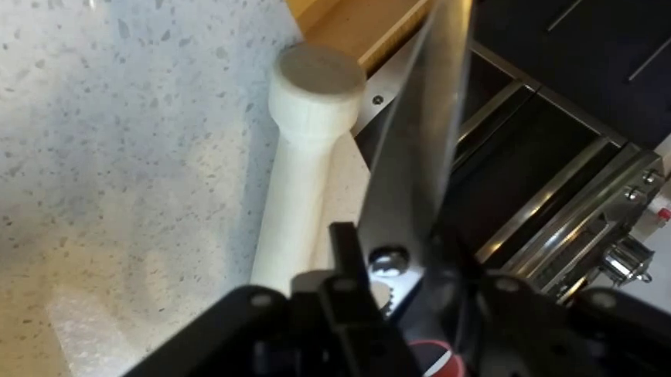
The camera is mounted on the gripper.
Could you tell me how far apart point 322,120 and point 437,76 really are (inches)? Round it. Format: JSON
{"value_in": 3}

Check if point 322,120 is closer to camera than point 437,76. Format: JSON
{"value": false}

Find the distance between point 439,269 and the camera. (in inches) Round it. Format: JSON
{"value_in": 6}

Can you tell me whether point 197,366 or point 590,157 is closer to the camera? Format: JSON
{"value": "point 197,366"}

